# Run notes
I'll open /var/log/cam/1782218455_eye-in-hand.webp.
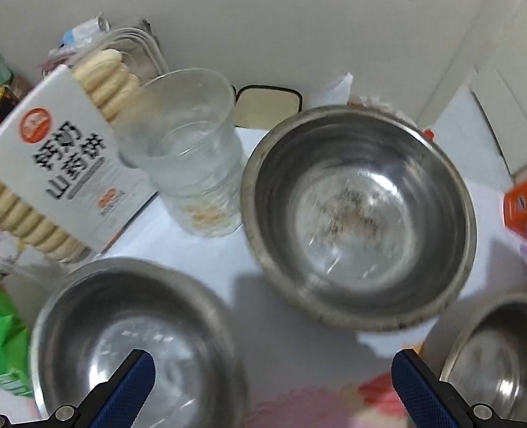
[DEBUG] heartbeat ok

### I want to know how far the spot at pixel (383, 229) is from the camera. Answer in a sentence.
The spot at pixel (383, 229) appears at a camera distance of 26.1cm.

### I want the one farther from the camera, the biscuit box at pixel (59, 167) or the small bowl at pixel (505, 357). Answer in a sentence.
Between the small bowl at pixel (505, 357) and the biscuit box at pixel (59, 167), the one that lies farther from the camera is the small bowl.

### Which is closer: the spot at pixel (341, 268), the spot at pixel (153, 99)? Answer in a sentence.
Looking at the spot at pixel (341, 268) and the spot at pixel (153, 99), what sits nearer the lens is the spot at pixel (153, 99).

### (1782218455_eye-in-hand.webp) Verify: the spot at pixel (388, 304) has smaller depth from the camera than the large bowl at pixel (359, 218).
Yep.

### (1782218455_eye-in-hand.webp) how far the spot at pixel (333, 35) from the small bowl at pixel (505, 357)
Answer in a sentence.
The actual distance between the spot at pixel (333, 35) and the small bowl at pixel (505, 357) is close to 80.2cm.

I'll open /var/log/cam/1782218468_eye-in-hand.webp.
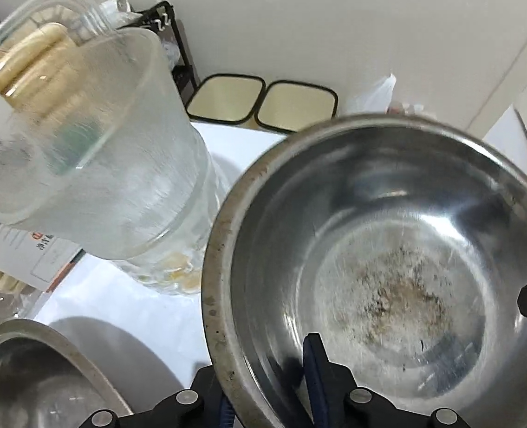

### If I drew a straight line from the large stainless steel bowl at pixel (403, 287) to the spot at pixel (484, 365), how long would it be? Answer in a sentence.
From the large stainless steel bowl at pixel (403, 287) to the spot at pixel (484, 365) it is 6.9cm.

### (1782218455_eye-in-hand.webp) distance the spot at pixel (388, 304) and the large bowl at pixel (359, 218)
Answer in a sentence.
The direct distance between the spot at pixel (388, 304) and the large bowl at pixel (359, 218) works out to 9.1cm.

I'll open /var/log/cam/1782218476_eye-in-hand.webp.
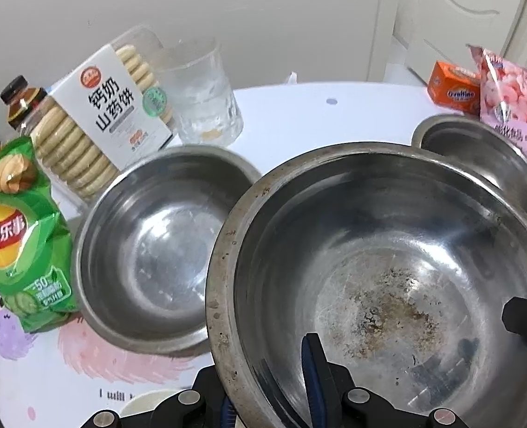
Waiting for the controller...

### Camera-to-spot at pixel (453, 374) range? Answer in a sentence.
The estimated depth of the spot at pixel (453, 374) from the camera is 11.6cm.

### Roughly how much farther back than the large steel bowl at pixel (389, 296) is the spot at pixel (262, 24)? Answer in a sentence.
With the large steel bowl at pixel (389, 296) set to zero depth, the spot at pixel (262, 24) sits at 62.4cm.

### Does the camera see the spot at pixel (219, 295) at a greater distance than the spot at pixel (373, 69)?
Nope.

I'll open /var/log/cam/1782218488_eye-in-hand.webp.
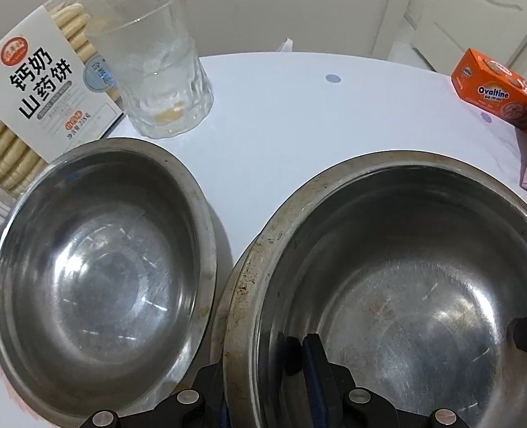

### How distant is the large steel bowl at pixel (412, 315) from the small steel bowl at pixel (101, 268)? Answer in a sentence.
The 3D distance between the small steel bowl at pixel (101, 268) and the large steel bowl at pixel (412, 315) comes to 21.4cm.

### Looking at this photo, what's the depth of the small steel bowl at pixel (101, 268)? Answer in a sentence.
In camera coordinates, the small steel bowl at pixel (101, 268) has a depth of 19.0cm.

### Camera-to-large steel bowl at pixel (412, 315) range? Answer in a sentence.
The camera is separated from the large steel bowl at pixel (412, 315) by 13.3cm.

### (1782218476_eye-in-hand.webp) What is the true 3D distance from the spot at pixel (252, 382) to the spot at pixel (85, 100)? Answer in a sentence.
The spot at pixel (85, 100) lies at a distance from the spot at pixel (252, 382) of about 29.5cm.

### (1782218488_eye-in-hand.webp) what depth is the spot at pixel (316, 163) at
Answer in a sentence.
The spot at pixel (316, 163) is at a depth of 22.1cm.

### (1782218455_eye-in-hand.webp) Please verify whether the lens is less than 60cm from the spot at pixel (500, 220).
Yep.

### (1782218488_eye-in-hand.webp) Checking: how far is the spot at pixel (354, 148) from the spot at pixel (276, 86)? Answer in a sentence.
In the real scene, the spot at pixel (354, 148) and the spot at pixel (276, 86) are separated by 9.8cm, point to point.

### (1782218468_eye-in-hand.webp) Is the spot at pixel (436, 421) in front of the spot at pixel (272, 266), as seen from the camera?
Yep.

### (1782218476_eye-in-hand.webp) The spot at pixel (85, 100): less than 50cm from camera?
Yep.

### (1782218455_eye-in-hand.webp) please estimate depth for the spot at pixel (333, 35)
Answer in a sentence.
Measured from the camera, the spot at pixel (333, 35) is 66.4cm away.

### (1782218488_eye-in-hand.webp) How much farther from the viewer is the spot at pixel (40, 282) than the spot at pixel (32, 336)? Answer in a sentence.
From the camera, the spot at pixel (40, 282) is more distant than the spot at pixel (32, 336) by 2.7cm.

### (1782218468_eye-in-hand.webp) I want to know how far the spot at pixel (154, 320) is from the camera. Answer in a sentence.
The camera sees the spot at pixel (154, 320) at a depth of 15.1cm.

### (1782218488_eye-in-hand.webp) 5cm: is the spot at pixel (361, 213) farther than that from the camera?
Yep.

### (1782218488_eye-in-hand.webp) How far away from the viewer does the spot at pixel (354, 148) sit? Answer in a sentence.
From the lens, the spot at pixel (354, 148) is about 22.7cm away.

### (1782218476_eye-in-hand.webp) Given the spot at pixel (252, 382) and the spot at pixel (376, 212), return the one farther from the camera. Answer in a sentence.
Checking the spot at pixel (252, 382) against the spot at pixel (376, 212), the farther from the camera turns out to be the spot at pixel (376, 212).

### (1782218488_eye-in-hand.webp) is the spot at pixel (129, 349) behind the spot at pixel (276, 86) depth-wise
Nope.

